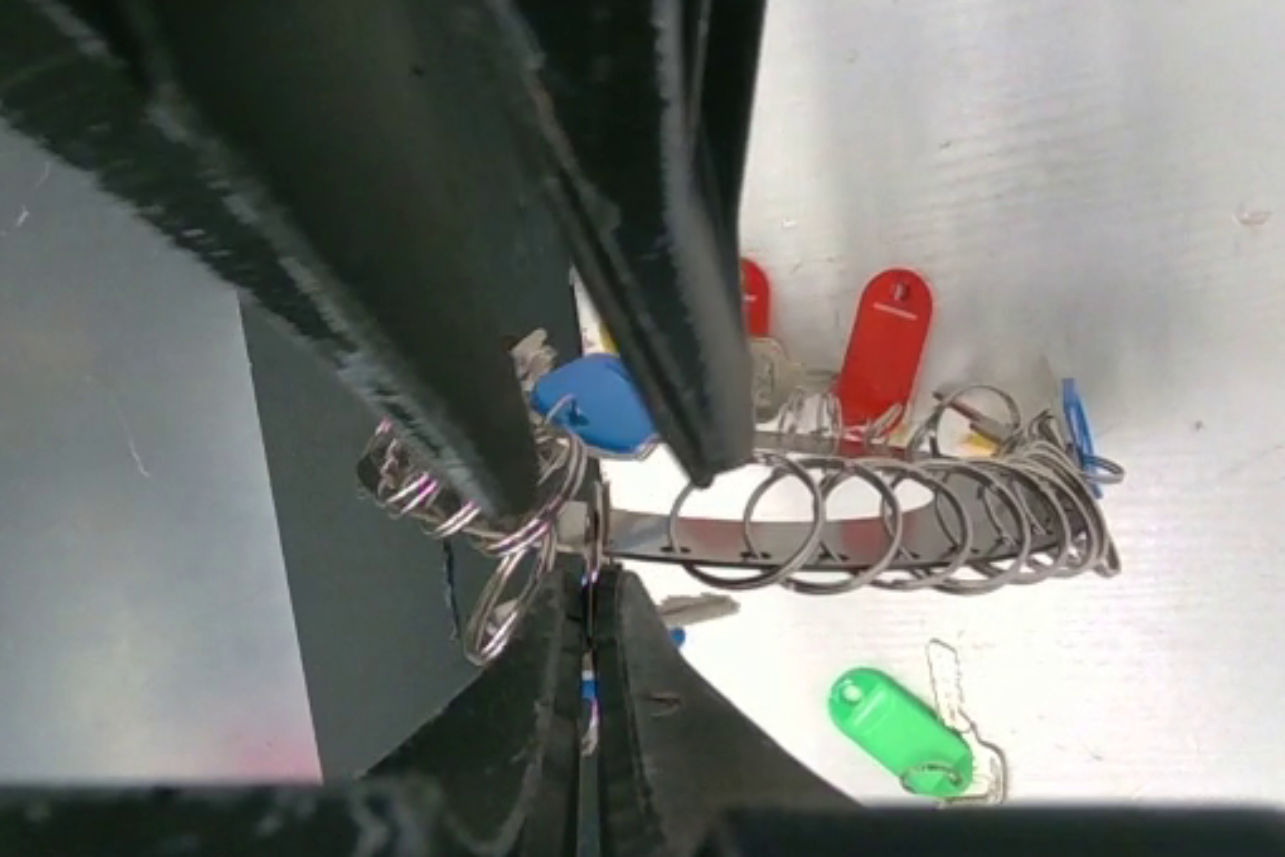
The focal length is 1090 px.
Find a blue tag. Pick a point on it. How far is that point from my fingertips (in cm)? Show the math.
Where the fingertips would meet: pixel (592, 593), depth ≈ 14.9 cm
Blue tag: pixel (590, 407), depth ≈ 17.2 cm
Forward = object depth − fingertip depth = 17.2 − 14.9 = 2.3 cm
Right of the fingertips ≈ 0.0 cm
Down from the fingertips ≈ -2.7 cm
Distance = √(forward² + right² + down²) = √(2.3² + 0.0² + (-2.7)²) = 3.5 cm
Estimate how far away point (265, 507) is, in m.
0.40
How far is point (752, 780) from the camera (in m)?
0.08
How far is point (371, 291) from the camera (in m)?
0.11
